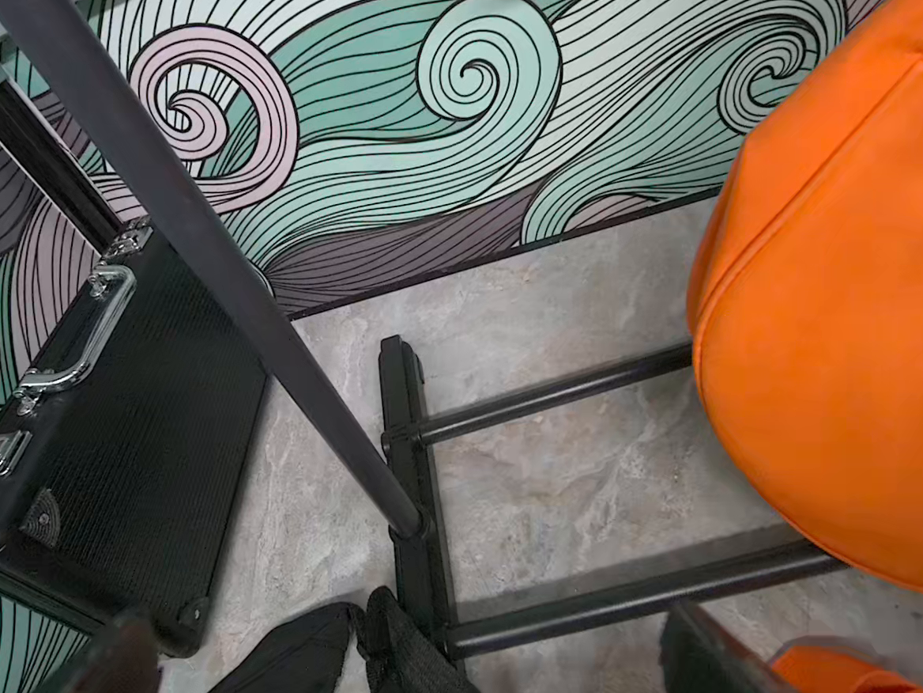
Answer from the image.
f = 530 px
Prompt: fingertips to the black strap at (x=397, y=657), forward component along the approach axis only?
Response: It's 156 millimetres.

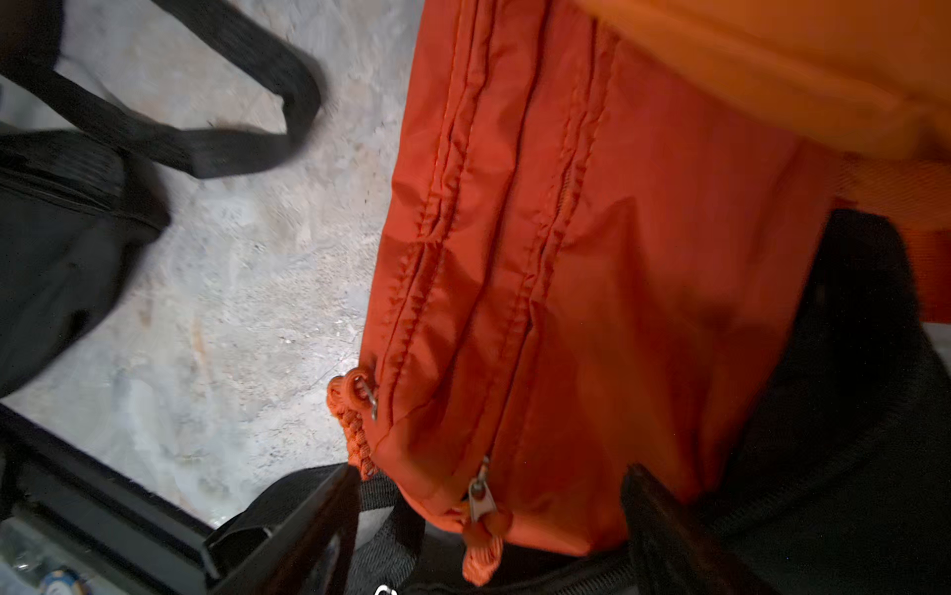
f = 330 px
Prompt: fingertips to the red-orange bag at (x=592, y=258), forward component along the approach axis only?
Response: It's 67 millimetres.

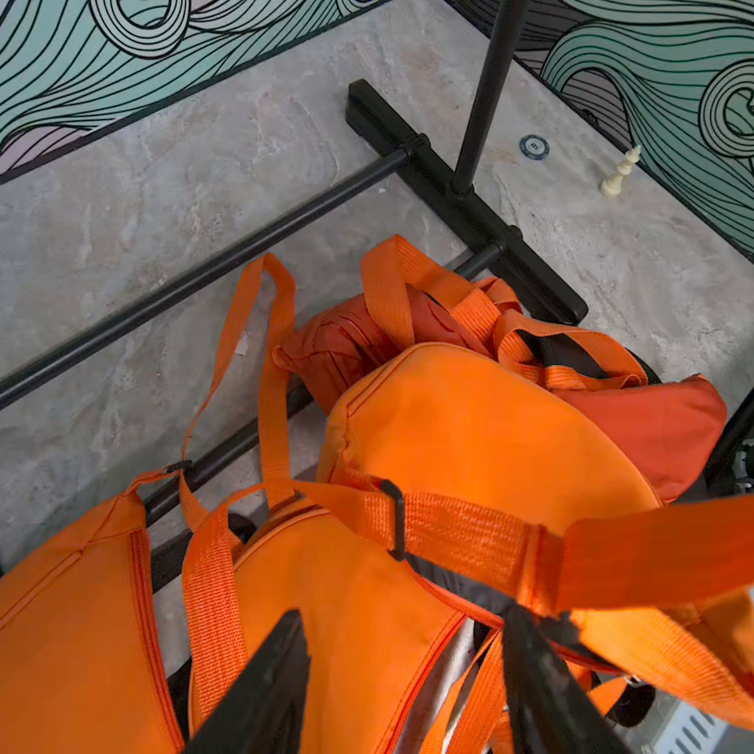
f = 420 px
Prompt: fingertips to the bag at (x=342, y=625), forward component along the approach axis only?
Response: It's 123 millimetres.

